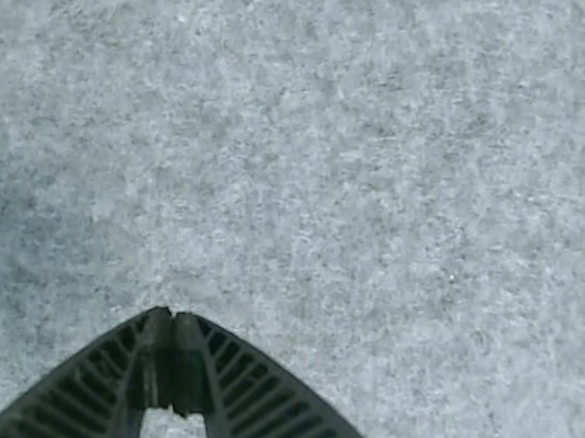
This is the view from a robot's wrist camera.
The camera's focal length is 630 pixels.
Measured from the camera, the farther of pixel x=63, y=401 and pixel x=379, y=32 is pixel x=379, y=32.
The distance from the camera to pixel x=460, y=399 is 18.8 centimetres.
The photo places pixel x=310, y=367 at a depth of 18.4 centimetres.
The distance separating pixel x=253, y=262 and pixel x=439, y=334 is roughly 5.9 centimetres.
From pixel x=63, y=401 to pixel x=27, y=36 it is 12.9 centimetres.
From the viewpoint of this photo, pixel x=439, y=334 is 18.9 centimetres away.
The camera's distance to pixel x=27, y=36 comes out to 18.4 centimetres.
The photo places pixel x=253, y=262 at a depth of 18.5 centimetres.
